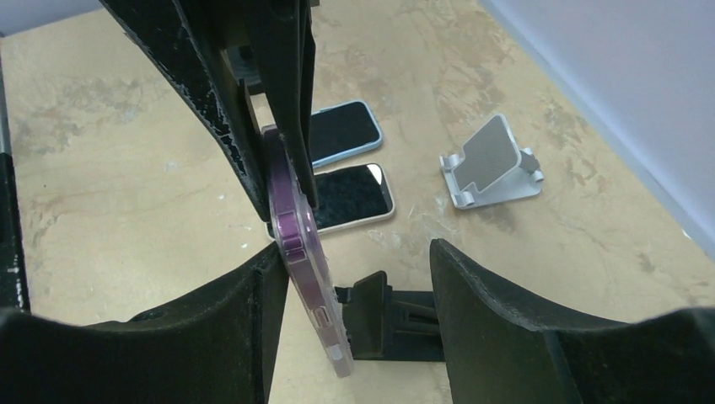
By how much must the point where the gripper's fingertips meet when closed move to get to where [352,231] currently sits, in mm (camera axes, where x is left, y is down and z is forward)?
(13, 12, 276)

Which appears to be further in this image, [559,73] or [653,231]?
[559,73]

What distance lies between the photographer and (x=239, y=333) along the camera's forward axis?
0.287ft

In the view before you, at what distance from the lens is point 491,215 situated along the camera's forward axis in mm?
433

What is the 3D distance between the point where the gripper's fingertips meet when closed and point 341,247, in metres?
0.270

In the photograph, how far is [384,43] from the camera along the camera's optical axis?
21.47 inches

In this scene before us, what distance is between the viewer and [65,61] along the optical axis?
0.533m

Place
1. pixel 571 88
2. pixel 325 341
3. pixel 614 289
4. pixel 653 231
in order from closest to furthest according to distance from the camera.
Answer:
pixel 325 341 < pixel 614 289 < pixel 653 231 < pixel 571 88

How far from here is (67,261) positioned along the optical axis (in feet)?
1.348

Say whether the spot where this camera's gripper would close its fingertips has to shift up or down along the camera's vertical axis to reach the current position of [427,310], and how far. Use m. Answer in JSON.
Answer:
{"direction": "down", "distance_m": 0.080}

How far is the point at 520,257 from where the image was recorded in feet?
1.352

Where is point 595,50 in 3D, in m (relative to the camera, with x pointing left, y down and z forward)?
(-0.300, -0.204, 0.469)

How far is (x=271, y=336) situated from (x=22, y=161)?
0.545 meters

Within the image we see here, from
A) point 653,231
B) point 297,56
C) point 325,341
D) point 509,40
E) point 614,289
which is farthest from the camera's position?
point 509,40

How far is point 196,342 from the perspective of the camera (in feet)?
0.215

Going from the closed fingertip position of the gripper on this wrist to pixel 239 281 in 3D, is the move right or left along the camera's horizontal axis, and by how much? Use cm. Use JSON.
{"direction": "left", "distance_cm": 3.1}

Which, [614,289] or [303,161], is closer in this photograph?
[303,161]

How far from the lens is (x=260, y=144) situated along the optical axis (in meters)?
0.142

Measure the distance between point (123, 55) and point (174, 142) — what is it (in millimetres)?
188

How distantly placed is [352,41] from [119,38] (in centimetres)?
35.5

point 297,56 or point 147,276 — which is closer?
point 297,56

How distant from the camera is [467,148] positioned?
416 mm

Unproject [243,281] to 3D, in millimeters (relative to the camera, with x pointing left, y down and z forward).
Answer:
(32, 19, 96)

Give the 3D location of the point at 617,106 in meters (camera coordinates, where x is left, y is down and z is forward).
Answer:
(-0.332, -0.133, 0.474)

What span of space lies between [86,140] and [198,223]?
0.677 ft

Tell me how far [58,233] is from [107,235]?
0.059m

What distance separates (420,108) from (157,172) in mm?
350
